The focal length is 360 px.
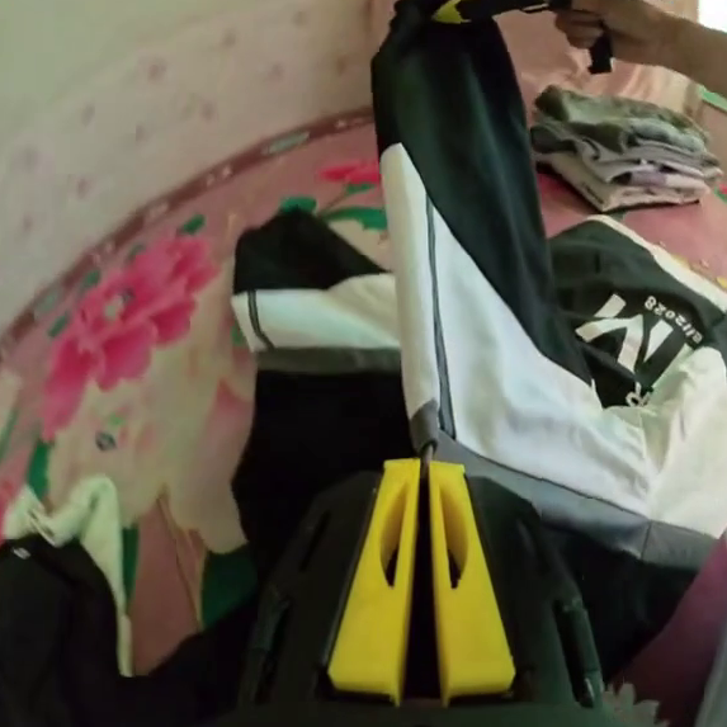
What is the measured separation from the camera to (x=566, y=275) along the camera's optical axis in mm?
433

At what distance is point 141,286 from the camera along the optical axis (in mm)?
802

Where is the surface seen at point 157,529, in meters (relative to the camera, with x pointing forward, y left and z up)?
(0.363, 0.255, -0.177)

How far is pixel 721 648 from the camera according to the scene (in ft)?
0.44

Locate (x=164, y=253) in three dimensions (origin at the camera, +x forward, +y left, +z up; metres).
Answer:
(0.884, 0.522, 0.314)

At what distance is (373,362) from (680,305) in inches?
16.22

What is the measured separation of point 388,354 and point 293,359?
119 millimetres

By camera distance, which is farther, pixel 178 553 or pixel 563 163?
pixel 563 163

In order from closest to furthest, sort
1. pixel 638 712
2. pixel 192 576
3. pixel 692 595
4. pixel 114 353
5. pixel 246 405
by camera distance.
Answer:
pixel 638 712 → pixel 692 595 → pixel 192 576 → pixel 246 405 → pixel 114 353

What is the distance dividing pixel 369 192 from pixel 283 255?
11.27 inches

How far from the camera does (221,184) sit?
1.12 meters

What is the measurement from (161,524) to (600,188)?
0.90m

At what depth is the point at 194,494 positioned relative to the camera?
1.249 ft

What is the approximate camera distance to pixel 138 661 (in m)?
0.26

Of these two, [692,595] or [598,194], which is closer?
[692,595]

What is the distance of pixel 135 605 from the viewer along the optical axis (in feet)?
1.00

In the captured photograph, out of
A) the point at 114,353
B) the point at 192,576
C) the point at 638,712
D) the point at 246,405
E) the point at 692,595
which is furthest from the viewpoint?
the point at 114,353

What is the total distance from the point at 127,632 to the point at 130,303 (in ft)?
2.29

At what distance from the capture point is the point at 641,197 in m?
0.58

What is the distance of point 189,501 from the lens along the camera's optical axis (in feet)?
1.23

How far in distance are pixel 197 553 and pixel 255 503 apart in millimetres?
93

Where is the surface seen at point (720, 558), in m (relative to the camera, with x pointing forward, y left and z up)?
(0.189, -0.337, -0.159)

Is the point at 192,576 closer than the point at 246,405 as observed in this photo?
Yes
